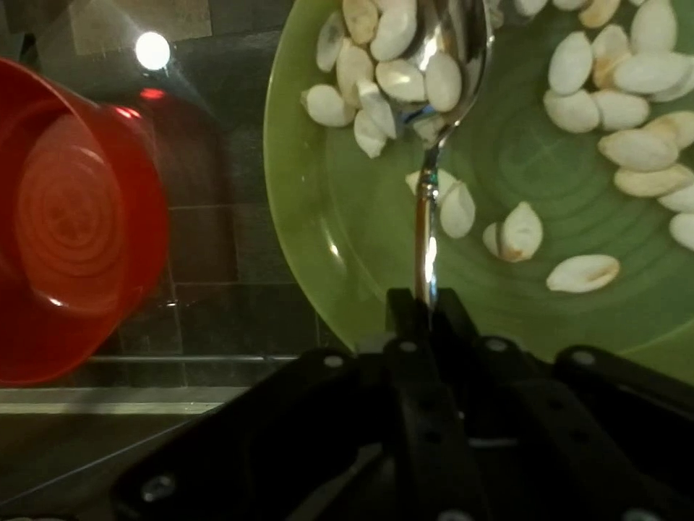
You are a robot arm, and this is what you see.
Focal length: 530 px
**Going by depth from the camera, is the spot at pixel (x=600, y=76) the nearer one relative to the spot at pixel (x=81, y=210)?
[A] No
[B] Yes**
[B] Yes

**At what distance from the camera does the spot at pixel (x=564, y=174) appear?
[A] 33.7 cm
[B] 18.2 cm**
[B] 18.2 cm

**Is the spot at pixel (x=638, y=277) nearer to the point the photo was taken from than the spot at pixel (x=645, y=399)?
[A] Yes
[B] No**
[B] No

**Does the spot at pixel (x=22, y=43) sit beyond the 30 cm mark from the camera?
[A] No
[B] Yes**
[A] No

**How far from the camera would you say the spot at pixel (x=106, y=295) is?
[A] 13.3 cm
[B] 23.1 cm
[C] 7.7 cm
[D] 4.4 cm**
[B] 23.1 cm

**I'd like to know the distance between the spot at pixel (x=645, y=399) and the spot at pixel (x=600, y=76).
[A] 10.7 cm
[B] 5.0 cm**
[A] 10.7 cm

